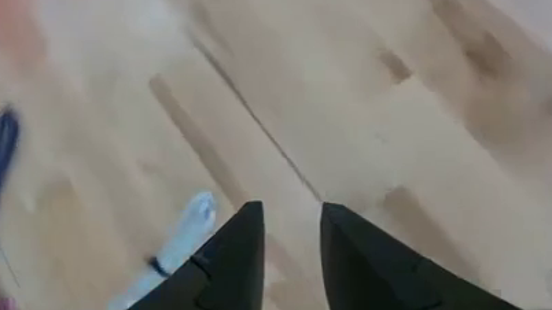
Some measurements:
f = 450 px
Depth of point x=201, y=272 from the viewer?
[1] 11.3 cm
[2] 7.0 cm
2

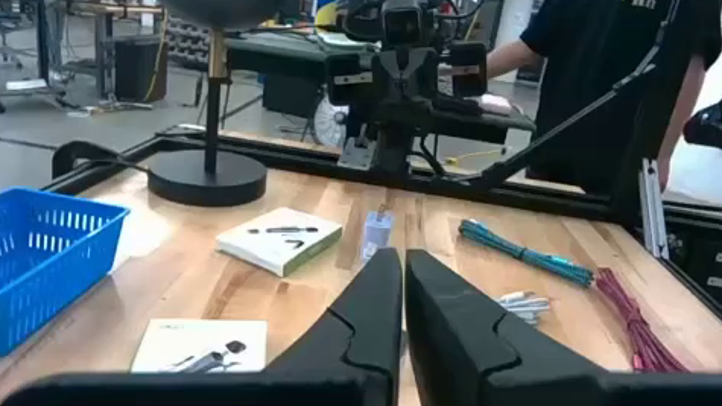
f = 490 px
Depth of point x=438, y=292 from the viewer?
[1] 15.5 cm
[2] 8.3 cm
2

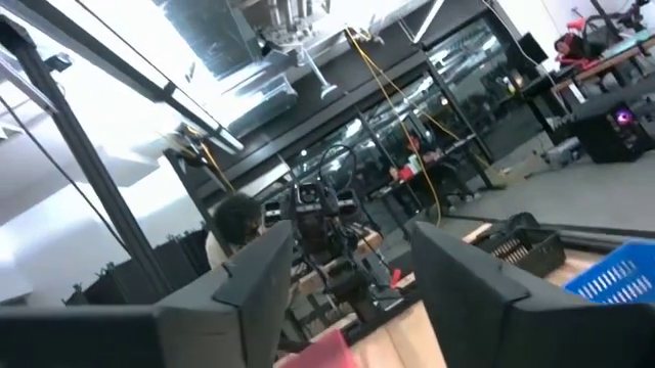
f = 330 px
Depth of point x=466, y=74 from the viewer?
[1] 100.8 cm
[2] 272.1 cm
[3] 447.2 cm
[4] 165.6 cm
3

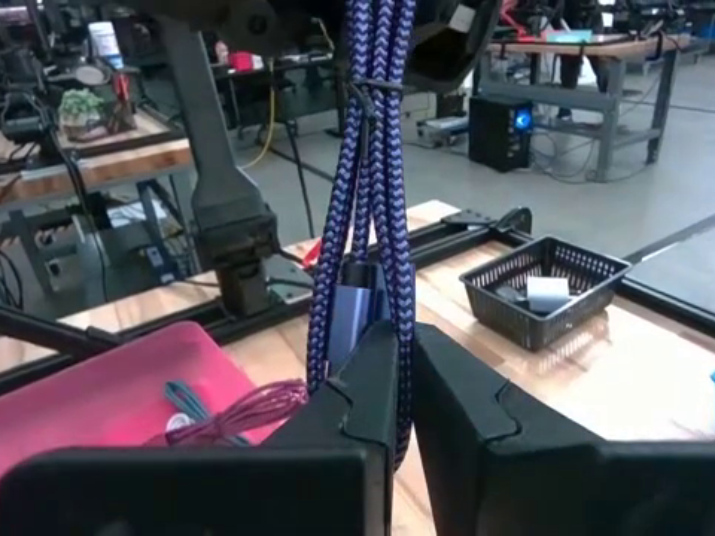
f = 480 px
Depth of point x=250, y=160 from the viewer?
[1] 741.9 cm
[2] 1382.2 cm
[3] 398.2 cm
3

